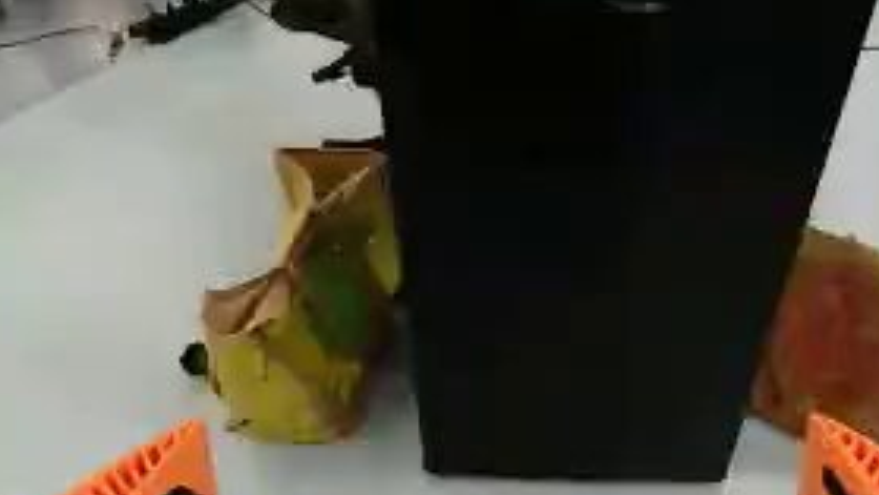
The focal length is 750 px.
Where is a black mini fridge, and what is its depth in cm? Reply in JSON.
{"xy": [612, 193], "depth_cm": 79.5}
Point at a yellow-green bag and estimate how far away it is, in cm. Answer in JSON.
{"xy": [300, 313], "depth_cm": 113.6}
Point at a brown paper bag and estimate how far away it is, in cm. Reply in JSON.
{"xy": [867, 332], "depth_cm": 110.0}
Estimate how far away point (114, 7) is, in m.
2.571
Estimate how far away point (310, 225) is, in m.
1.176
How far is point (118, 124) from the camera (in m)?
1.952
